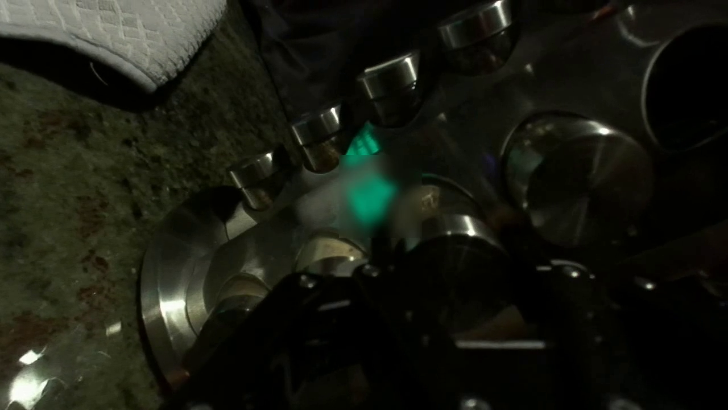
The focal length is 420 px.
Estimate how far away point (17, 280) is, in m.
0.201
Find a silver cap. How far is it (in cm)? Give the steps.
Pixel: (383, 78)
Endpoints: (360, 88), (419, 65)
Apparent size = √((419 − 360)² + (88 − 65)²) = 63 px
Physical size ≈ 3.7 cm
Distance = focal length × physical size / apparent size = 420 × 3.7 / 63 = 24.7 cm
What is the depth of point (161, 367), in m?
0.229
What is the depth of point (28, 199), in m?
0.222
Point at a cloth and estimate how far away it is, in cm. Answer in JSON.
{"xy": [143, 36], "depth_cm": 31.3}
